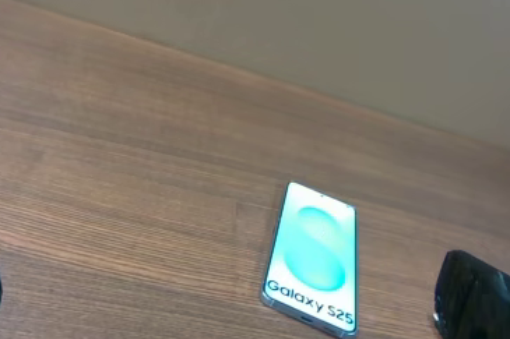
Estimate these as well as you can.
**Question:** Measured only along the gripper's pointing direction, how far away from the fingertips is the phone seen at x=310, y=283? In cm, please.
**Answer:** Approx. 17.3 cm.

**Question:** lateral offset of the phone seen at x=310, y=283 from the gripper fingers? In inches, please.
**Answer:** Right by 2.5 in.

